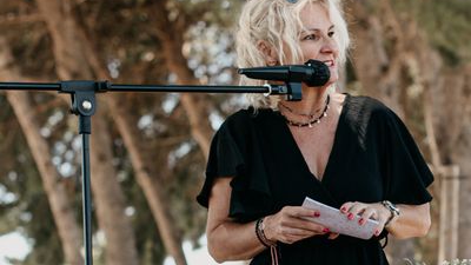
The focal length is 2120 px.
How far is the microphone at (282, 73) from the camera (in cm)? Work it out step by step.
Edge pixels: (238, 72), (330, 72)
Real size parallel to the image plane: about 23.9 cm
Size in pixels = 330 - 238 = 92 px
Distance = focal length * real size / size in pixels = 2120 * 23.9 / 92 = 550.7 cm
